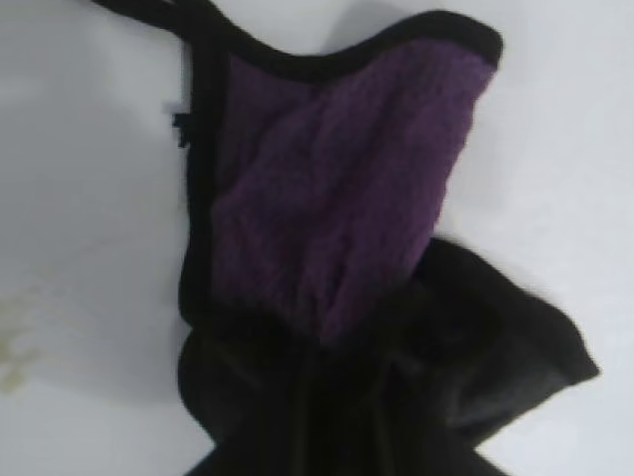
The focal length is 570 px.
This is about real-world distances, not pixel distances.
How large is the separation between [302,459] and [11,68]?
0.14m

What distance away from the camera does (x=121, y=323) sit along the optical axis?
0.533 feet

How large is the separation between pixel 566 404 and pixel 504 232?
0.06m

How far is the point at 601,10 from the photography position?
0.502 ft

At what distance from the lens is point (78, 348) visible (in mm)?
163

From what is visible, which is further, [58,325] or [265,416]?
[58,325]

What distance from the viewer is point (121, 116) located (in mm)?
157

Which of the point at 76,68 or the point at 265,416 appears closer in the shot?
the point at 265,416

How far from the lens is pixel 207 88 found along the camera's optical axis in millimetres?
148

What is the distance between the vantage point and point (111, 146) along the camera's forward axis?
15.8 centimetres

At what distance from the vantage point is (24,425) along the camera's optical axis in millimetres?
164

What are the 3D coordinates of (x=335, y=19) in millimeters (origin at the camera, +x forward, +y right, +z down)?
(151, 5, -58)

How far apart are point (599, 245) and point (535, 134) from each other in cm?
3.7

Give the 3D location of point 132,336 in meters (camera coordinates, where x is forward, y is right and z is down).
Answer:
(0.163, -0.052, 0.028)

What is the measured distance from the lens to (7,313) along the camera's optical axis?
0.528 ft

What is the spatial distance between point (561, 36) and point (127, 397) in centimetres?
15.7

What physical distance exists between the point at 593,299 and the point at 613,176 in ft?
0.12

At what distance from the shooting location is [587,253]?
0.16 metres

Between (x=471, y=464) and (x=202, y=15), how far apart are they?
0.12 m

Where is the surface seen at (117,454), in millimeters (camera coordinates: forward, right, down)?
(166, -57, 62)
